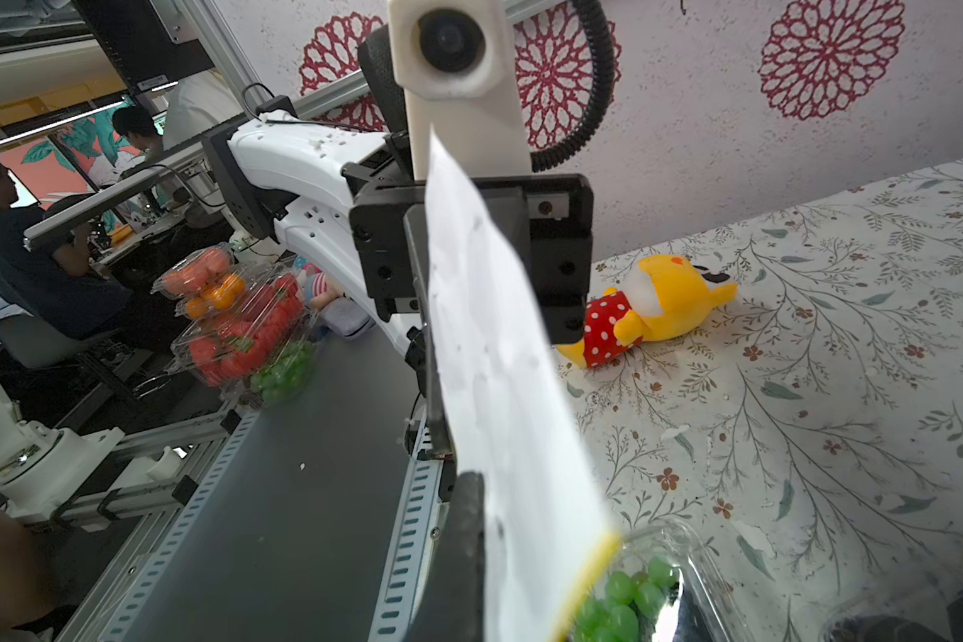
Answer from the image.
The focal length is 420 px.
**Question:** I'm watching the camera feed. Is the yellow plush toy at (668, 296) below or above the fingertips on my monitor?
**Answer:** above

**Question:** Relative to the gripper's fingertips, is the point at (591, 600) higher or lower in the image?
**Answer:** lower

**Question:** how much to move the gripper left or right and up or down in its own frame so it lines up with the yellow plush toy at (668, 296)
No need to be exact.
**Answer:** 20 centimeters right and 15 centimeters down

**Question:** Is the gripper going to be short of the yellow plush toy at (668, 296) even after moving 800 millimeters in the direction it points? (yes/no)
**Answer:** no

